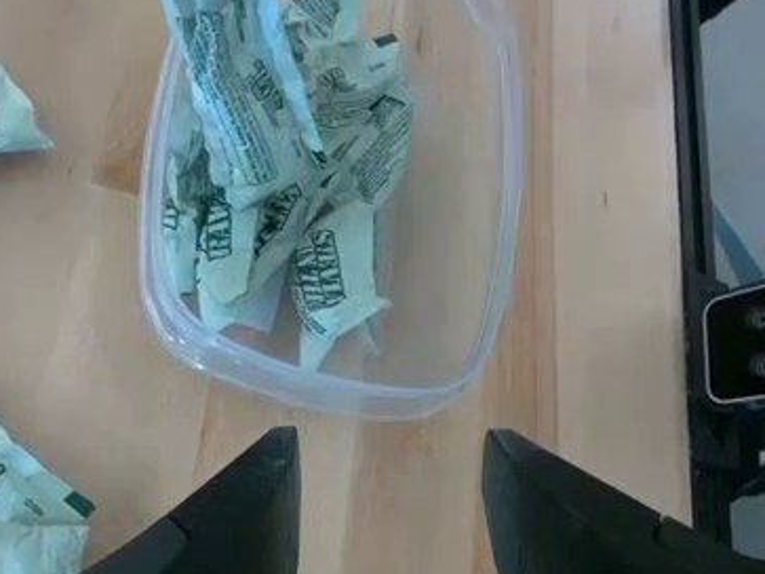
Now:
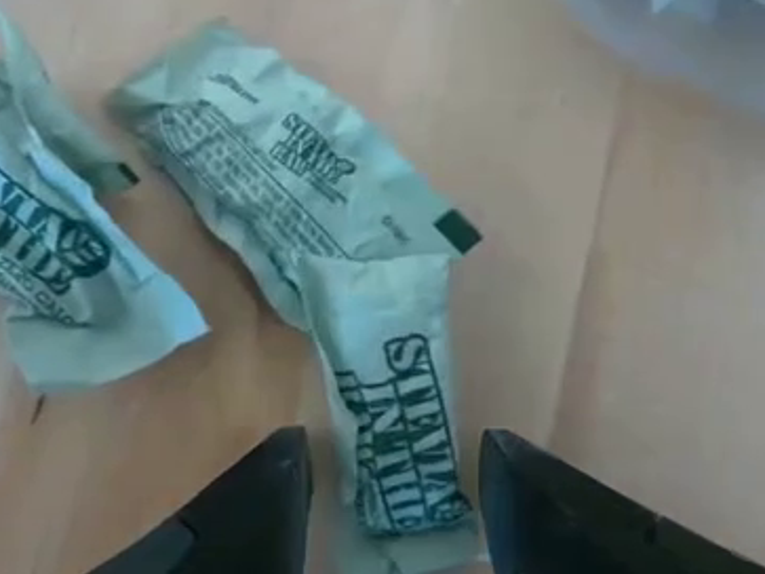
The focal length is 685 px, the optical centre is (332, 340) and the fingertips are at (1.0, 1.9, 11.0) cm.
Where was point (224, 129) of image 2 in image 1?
out of view
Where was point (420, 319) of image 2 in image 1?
[56, 569]
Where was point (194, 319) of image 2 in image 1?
out of view
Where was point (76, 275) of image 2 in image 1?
out of view
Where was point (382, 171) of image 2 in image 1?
[25, 470]
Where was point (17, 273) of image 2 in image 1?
out of view
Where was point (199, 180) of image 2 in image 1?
out of view
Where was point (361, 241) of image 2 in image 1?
[11, 516]
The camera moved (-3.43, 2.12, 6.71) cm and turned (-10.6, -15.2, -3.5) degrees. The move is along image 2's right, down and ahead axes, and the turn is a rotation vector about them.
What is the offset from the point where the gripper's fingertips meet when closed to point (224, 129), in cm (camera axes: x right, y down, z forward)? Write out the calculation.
Match in image 1: out of view, so can't triangulate
Estimated depth ≈ 9.9 cm
Right of the camera = (x − centre x) × depth / focal length = (224 − 332) × 9.9 / 685 = -1.6 cm
Down from the camera = (y − centre y) × depth / focal length = (129 − 340) × 9.9 / 685 = -3.0 cm
From the fingertips = (right, down, depth) − fingertips = (-1.6, -3.0, 9.9) − (1.0, 1.9, 11.0) = (-2.6, -4.9, -1.1) cm
Is that point where the fingertips would close? no
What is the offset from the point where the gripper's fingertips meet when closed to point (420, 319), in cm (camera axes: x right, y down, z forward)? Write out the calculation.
Match in image 1: (56, 569)
Lens distortion: small
Corrected for the turn = (56, 569) rotated by (10.6, 15.2, 3.5) degrees = (250, 414)
Disparity in x = 250 − 420 = -170 px
Pixels from centre = 250 − 332 = -82 px
Depth = (focal length × move right − pixels from centre × move ahead) / disparity = (685 × (-3.43) − (-82) × 6.71) / (-170) = (-2349.55 − (-550.22)) / (-170) = -1799.33 / (-170) = 10.6 cm
Right of the camera = (x − centre x) × depth / focal length = (420 − 332) × 10.6 / 685 = 1.4 cm
Down from the camera = (y − centre y) × depth / focal length = (319 − 340) × 10.6 / 685 = -0.3 cm
From the fingertips = (right, down, depth) − fingertips = (1.4, -0.3, 10.6) − (1.0, 1.9, 11.0) = (0.4, -2.2, -0.4) cm
Is that point where the fingertips would close? no
